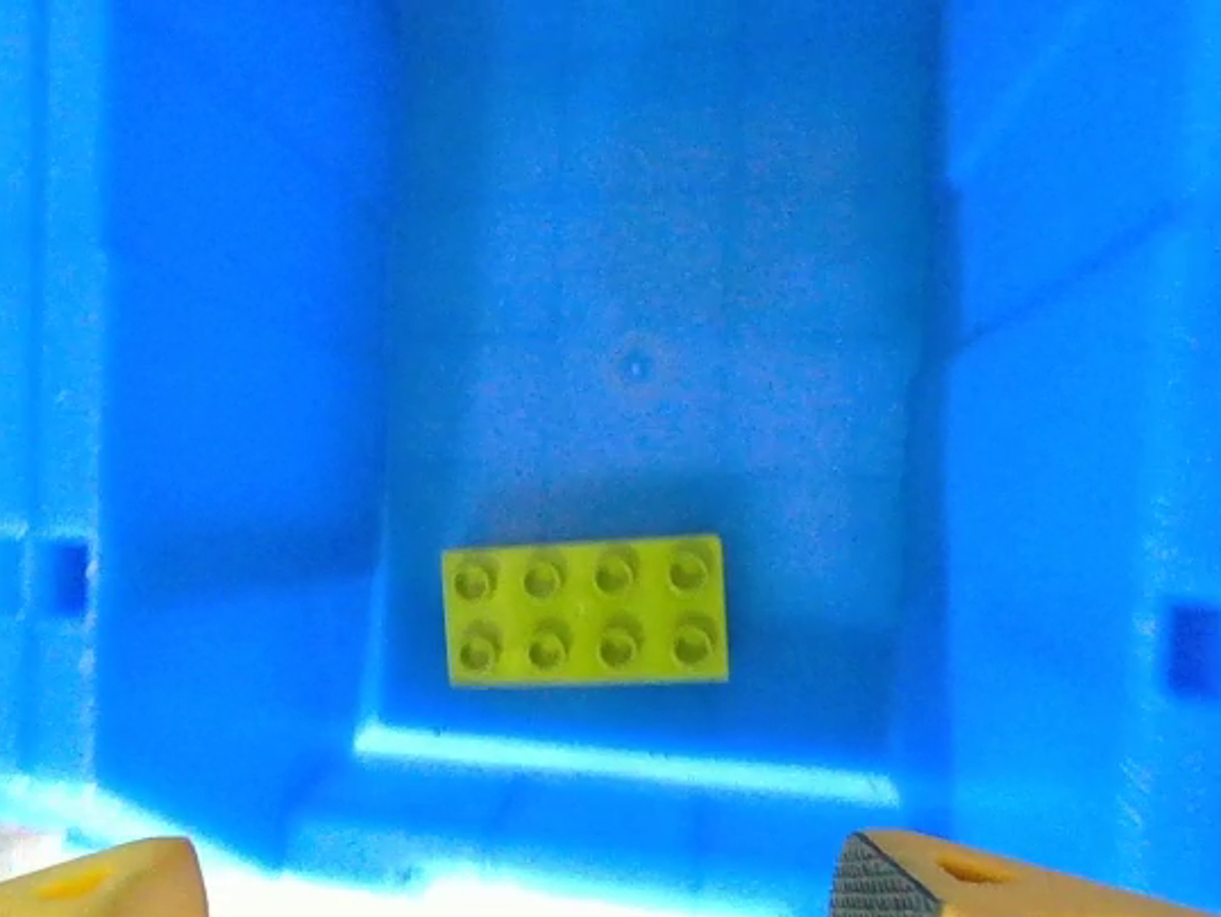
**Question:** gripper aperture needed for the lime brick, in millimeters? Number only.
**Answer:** 33

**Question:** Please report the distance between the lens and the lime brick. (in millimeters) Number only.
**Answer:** 206

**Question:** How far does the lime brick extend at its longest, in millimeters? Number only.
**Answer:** 65

